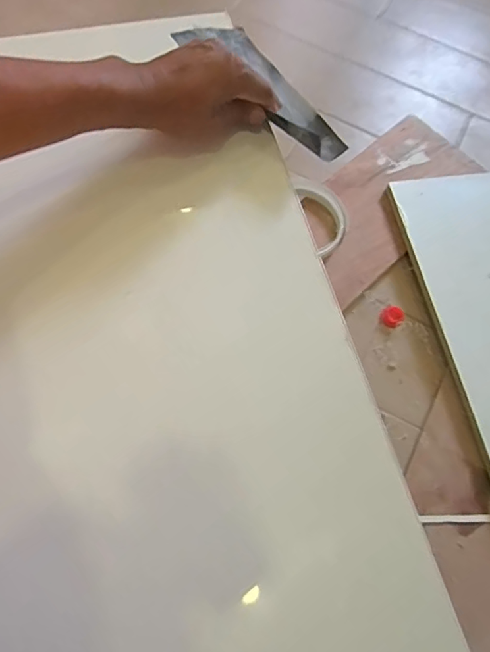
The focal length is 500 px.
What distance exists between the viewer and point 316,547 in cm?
37.2

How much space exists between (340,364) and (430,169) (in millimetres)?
874

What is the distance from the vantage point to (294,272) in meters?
0.431

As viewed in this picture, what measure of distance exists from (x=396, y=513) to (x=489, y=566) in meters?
0.540

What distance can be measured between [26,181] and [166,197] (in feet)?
0.420

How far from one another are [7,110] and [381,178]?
88.7 cm

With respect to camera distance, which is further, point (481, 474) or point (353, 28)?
point (353, 28)

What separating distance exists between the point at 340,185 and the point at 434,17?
0.710 m

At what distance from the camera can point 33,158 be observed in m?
0.462

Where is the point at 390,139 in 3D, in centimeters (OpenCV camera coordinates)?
(32.8, -42.1, 113.4)

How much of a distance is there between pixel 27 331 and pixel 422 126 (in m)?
1.063

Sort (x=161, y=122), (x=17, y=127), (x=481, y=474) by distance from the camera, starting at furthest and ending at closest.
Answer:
(x=481, y=474) → (x=161, y=122) → (x=17, y=127)

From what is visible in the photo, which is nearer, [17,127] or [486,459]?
[17,127]

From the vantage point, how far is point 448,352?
3.101 feet

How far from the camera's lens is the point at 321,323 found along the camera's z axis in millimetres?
419

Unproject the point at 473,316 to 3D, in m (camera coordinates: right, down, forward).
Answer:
(0.477, -0.021, 1.049)

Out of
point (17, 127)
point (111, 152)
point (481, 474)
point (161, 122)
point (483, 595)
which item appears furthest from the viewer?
point (481, 474)

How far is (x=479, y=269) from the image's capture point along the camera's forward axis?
101.3cm

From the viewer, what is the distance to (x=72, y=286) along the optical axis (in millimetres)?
425

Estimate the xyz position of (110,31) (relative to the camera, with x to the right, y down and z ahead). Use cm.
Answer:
(-14.1, -31.0, 52.7)

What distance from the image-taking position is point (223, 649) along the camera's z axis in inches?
13.52

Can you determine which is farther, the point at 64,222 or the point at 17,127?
the point at 64,222

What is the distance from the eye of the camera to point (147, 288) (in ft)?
1.394
